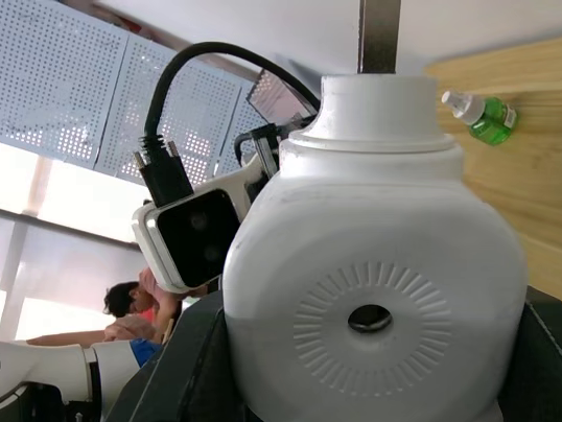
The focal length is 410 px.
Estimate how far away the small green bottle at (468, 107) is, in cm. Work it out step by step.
Real span: about 8.2 cm
Edge pixels: (443, 94), (511, 131)
Span in the image = sqrt((511 - 443)^2 + (131 - 94)^2) = 77 px
Distance = focal length * real span / span in the image = 410 * 8.2 / 77 = 43.7 cm
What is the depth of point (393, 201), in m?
0.068
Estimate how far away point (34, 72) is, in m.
1.183
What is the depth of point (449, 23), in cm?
50.6
